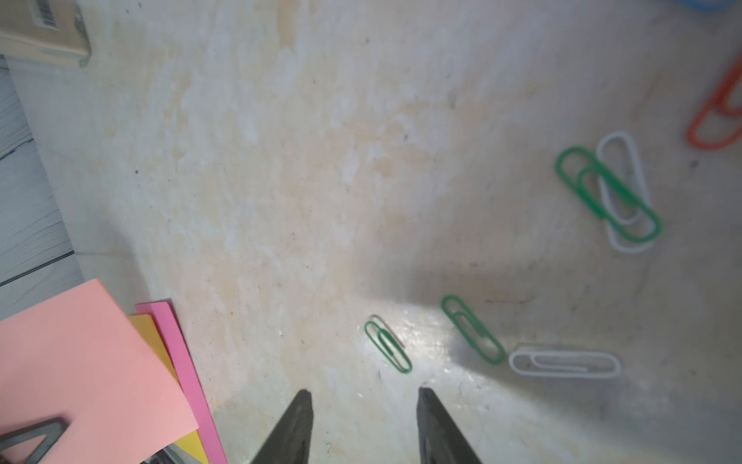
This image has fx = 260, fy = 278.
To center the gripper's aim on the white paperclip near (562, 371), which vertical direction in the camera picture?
up
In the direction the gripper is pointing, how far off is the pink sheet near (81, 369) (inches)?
5.1 inches
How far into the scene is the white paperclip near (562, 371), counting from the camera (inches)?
3.2 inches
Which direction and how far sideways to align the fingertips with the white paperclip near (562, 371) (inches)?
2.4 inches right
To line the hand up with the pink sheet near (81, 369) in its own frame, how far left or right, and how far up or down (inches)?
12.1 inches left and 5.8 inches down
